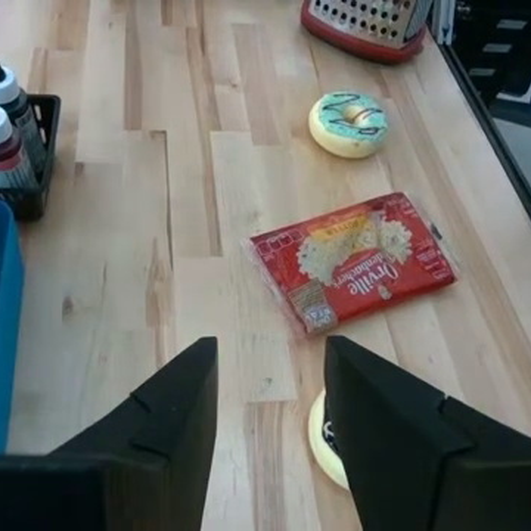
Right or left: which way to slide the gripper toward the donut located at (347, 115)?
Right, I think.
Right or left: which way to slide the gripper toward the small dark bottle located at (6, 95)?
Left, I think.
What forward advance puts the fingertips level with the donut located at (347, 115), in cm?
42.2 centimetres.
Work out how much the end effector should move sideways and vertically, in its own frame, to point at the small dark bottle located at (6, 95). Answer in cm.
Move 18.2 centimetres left and 5.7 centimetres up.
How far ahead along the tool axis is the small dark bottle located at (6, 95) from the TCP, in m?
0.287 metres forward.
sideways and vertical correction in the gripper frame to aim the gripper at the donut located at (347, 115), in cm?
Go 10.9 centimetres right and 3.7 centimetres up.
